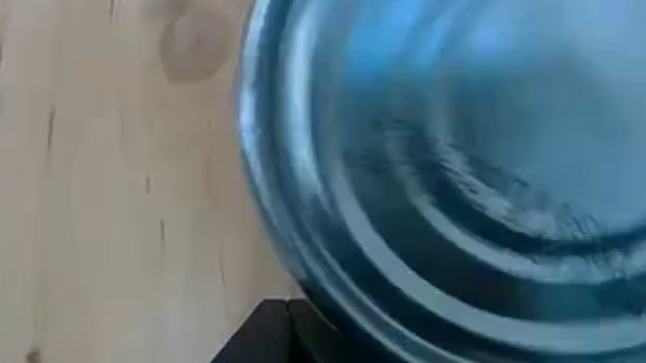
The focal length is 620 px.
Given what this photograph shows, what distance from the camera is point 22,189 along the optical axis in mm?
122

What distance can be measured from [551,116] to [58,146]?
9.7 centimetres

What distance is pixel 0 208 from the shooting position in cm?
11.8

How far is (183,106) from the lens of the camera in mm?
142

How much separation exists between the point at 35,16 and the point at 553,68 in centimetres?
12.6

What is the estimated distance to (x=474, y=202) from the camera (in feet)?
0.29

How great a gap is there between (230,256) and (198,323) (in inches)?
0.61

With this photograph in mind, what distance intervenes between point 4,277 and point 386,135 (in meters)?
0.08

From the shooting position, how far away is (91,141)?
0.434ft

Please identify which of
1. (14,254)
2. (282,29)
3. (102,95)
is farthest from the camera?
(102,95)

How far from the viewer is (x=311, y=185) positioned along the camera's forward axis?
0.09m

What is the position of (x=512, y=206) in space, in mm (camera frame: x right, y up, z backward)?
(25, -4, -89)

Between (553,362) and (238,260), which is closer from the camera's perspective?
(553,362)

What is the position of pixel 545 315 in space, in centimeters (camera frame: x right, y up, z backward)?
(3.0, -1.8, -8.7)

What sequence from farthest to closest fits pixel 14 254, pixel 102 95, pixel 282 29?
pixel 102 95 → pixel 14 254 → pixel 282 29

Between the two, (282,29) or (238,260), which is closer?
(282,29)

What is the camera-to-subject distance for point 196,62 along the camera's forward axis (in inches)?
5.97

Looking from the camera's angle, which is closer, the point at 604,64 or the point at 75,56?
the point at 604,64

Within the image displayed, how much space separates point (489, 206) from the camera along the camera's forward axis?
0.09 meters

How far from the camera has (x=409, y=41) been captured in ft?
0.29

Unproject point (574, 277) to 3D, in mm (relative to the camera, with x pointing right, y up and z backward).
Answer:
(33, -13, -88)

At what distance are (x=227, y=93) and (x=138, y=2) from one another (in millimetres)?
40

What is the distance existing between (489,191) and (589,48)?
0.074 feet
